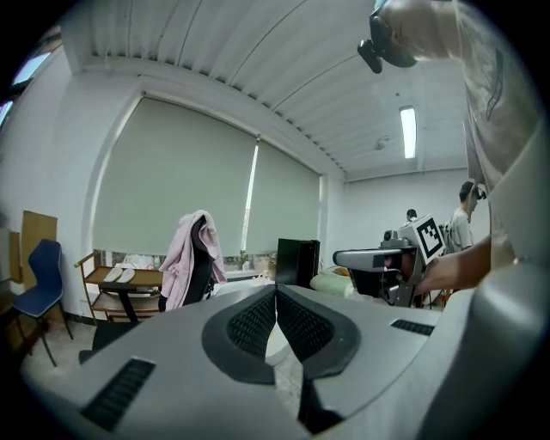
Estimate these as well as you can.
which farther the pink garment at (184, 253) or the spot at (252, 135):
the spot at (252, 135)
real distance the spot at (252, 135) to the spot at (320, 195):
1.93 m
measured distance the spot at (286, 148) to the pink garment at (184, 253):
2.24 m
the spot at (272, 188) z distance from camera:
2.04 m
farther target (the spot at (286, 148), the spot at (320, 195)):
the spot at (320, 195)
